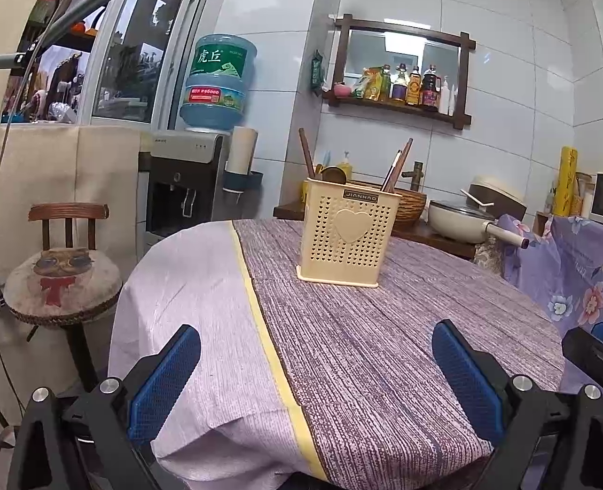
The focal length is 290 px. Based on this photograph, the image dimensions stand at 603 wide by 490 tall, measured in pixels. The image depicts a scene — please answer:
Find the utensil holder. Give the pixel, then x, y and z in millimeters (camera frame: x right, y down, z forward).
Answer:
(345, 234), at (65, -15, 422)

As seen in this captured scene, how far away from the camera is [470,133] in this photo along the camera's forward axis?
1.208 meters

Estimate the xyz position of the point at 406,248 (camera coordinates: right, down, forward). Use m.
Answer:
(0.285, 0.010, 0.745)

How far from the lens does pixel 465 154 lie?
4.074 feet

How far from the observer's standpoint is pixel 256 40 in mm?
1036

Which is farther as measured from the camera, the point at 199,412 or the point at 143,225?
the point at 143,225

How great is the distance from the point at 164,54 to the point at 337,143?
96.8 cm

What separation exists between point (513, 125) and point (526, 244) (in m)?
0.832

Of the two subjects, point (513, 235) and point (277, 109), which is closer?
point (513, 235)

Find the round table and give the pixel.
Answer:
(428, 325)

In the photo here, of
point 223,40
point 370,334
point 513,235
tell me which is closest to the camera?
point 370,334

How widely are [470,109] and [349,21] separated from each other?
2.640ft

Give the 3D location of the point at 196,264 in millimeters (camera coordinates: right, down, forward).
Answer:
(-164, 30, 430)

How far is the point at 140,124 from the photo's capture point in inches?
37.58

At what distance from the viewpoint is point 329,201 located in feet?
1.327

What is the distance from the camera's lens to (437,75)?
1114 mm

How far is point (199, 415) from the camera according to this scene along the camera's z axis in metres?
0.177

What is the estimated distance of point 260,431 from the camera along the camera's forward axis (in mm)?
169

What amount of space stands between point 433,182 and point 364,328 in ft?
4.050
